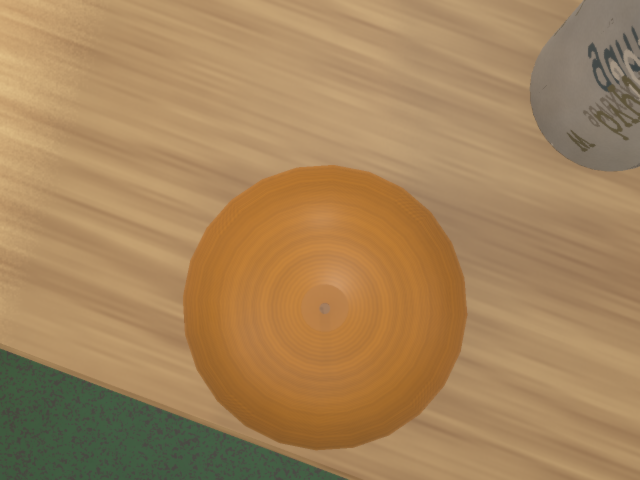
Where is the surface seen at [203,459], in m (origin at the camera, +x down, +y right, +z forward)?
(0.294, -0.156, 1.138)

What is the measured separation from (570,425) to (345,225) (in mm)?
119

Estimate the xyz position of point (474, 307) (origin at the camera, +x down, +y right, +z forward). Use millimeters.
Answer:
(22, 51, 281)

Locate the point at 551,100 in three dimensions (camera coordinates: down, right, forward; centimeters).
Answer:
(-4.2, 7.0, 25.8)

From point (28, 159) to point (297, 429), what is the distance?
0.448 ft

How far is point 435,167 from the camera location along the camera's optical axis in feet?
0.931

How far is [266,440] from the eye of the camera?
278 mm

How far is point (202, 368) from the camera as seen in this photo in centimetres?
22.7

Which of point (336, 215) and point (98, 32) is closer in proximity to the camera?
point (336, 215)

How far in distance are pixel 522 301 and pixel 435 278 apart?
0.074m

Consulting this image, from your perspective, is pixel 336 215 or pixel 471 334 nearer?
pixel 336 215

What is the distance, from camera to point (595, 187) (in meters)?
0.283

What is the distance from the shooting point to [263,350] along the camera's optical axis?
210 millimetres

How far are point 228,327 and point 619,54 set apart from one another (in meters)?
0.116

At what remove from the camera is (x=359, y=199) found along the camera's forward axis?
21.9cm

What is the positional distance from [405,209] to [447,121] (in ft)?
0.236

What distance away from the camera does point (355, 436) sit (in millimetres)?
222

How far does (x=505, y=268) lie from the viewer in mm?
282

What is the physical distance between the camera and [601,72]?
0.215m

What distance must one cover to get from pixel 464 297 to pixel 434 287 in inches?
0.82
